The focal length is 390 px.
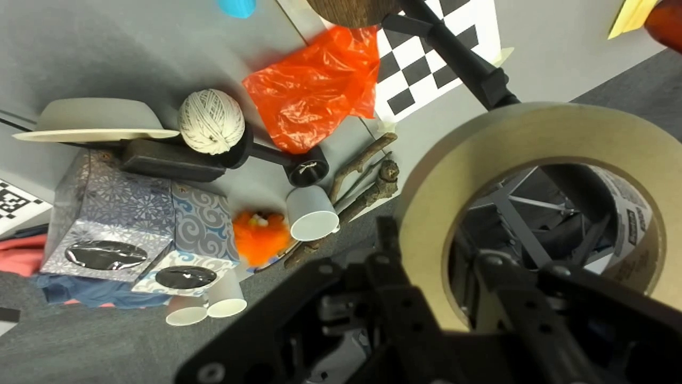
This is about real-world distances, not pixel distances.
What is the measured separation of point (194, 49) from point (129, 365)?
135.08 inches

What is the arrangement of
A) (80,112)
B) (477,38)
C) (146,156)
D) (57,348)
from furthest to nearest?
(57,348), (477,38), (146,156), (80,112)

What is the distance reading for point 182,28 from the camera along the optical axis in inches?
17.45

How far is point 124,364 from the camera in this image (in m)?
3.10

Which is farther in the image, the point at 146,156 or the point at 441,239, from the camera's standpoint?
the point at 146,156

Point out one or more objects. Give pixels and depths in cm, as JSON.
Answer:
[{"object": "pole", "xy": [461, 61], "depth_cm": 30.2}, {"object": "tape", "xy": [479, 144], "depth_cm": 14.0}]

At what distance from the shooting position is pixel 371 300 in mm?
117

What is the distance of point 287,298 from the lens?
106 mm

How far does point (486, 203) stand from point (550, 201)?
0.74m

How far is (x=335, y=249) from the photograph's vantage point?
8.128ft

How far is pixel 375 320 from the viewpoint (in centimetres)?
10.7

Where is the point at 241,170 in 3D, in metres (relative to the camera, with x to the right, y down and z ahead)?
(-0.168, -0.036, 0.652)

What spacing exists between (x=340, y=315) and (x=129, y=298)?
2.527ft

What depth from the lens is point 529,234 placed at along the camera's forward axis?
2.01 metres

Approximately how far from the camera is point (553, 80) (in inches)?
28.12

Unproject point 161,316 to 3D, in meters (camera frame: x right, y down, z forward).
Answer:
(-1.241, 0.849, 2.680)

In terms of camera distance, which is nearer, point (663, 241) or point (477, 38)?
point (663, 241)

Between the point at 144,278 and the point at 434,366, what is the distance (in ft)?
1.91
